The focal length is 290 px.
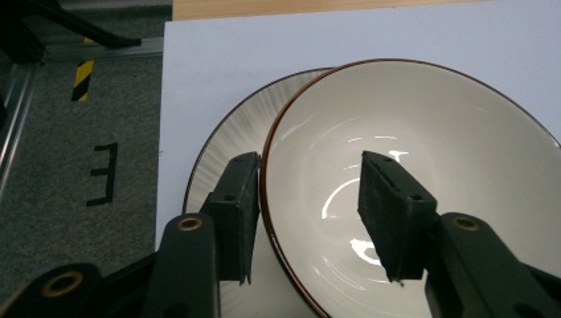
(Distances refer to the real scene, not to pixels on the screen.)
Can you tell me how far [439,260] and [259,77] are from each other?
17.8cm

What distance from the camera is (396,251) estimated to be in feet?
0.24

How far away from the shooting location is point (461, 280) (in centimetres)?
5.3

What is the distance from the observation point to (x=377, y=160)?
9.3cm

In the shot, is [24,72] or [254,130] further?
[24,72]

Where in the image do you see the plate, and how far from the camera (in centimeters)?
[218,151], 15.2 centimeters

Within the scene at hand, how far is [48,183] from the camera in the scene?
2.779ft

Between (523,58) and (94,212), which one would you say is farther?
(94,212)

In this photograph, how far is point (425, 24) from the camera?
0.808ft

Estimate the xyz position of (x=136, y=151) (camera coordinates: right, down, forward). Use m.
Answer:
(-0.449, -0.024, 0.894)

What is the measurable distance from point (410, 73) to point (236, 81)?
0.12m

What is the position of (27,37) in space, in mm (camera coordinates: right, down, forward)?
(-869, -416, 978)

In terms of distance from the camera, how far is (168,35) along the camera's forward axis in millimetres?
228

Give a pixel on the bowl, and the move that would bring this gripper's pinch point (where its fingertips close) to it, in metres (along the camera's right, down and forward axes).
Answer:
[425,159], offset (0.070, -0.007, 0.045)

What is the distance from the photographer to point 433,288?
68 mm

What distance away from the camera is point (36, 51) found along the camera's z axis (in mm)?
1019

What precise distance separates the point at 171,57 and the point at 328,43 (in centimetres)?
12.4

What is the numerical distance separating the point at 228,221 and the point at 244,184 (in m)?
0.01

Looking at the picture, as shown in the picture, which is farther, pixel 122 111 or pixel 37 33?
pixel 37 33
